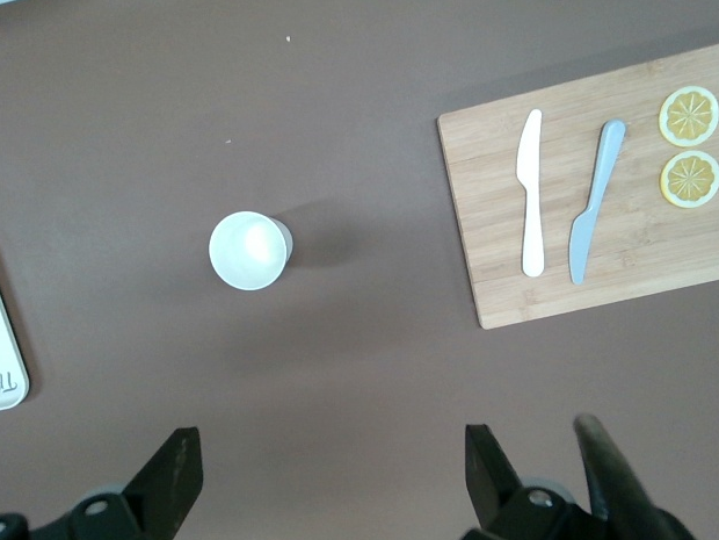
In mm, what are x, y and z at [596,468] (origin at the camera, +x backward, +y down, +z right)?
(-109, 49, 59)

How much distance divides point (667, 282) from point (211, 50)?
1.806ft

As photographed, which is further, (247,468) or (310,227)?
(247,468)

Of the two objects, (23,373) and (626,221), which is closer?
(626,221)

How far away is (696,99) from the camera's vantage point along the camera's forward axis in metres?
0.45

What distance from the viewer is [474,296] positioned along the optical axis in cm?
49.3

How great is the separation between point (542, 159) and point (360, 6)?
0.813ft

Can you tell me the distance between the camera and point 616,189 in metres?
0.46

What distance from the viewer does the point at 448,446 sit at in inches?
21.04

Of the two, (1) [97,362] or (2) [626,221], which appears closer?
(2) [626,221]

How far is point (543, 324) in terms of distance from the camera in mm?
504

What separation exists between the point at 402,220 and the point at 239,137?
0.661 feet

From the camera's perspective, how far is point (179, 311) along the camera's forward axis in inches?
20.84

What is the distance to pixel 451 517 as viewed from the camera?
549mm

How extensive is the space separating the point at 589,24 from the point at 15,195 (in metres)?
0.66

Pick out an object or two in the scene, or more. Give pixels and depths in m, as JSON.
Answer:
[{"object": "cutting board", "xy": [559, 221], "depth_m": 0.472}]

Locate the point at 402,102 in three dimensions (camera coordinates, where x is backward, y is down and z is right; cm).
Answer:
(-47.6, -17.8, 4.6)

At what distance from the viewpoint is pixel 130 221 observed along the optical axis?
20.32 inches
